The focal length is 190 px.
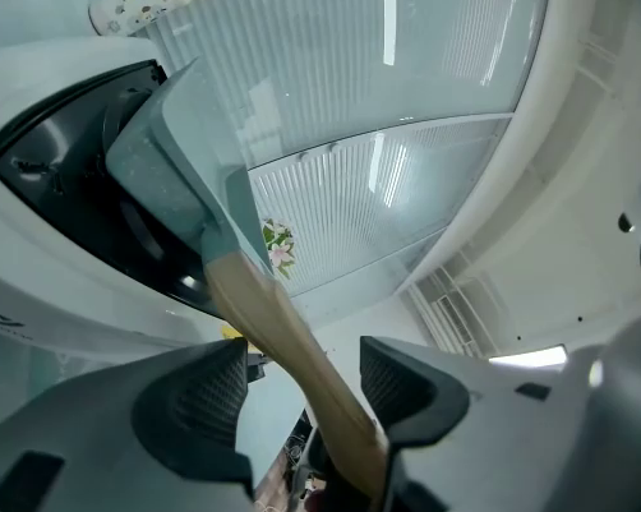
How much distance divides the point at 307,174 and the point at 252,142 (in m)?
0.21

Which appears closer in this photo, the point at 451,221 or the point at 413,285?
the point at 451,221

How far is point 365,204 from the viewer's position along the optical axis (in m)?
0.88

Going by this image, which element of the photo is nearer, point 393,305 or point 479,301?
point 479,301

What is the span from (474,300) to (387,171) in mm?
3321

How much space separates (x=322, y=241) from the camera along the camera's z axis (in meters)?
0.99

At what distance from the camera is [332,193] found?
2.366 feet

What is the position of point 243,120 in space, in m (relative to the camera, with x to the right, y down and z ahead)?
(-0.184, -0.326, 0.380)

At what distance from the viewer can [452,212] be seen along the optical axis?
4.880 feet

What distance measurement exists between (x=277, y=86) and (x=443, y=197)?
126.0 cm

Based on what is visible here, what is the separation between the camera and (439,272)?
3.28 m

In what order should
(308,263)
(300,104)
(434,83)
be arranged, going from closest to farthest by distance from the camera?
(300,104) → (434,83) → (308,263)

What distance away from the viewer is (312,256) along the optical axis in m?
1.06

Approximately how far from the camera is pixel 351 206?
0.84 m

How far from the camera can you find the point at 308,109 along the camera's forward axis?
42.0 cm

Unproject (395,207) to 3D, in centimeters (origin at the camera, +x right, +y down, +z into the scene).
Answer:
(41.3, -26.3, 100.8)

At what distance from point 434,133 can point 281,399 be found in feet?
3.47
